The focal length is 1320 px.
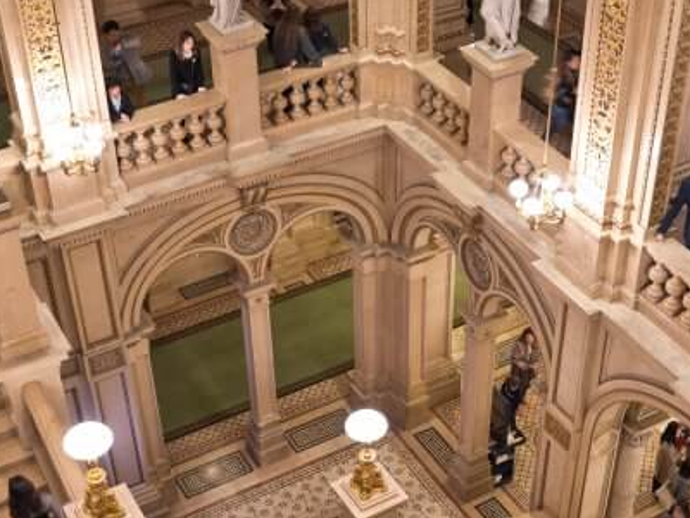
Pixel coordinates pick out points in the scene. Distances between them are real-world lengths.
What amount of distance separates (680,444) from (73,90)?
6363 millimetres

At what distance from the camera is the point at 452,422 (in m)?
14.2

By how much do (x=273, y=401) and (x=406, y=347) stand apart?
1491 millimetres

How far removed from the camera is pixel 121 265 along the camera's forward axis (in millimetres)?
11695

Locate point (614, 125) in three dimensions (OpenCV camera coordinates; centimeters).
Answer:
(194, -95, 945)

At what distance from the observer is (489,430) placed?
13.2 metres

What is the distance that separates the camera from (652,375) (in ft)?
32.1

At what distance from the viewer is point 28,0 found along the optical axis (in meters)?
10.2

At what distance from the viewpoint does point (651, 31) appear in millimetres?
8861

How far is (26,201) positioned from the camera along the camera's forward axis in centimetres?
1099

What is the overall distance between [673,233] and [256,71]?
375 centimetres

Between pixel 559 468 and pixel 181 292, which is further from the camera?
pixel 181 292

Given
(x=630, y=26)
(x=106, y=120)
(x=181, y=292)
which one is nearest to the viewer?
(x=630, y=26)

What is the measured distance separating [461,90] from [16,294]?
410 cm

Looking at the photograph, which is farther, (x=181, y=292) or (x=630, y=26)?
(x=181, y=292)

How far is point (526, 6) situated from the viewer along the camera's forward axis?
50.4ft

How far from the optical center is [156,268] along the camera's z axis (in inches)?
471

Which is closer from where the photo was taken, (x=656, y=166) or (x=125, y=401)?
(x=656, y=166)

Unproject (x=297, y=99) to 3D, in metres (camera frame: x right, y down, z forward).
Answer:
(-0.42, -1.41, 11.81)

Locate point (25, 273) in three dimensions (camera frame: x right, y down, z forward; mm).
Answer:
(-2502, 121, 10374)

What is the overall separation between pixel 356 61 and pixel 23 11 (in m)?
3.04

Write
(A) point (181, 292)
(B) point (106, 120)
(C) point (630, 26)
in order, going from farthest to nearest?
(A) point (181, 292) → (B) point (106, 120) → (C) point (630, 26)

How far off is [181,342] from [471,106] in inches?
226
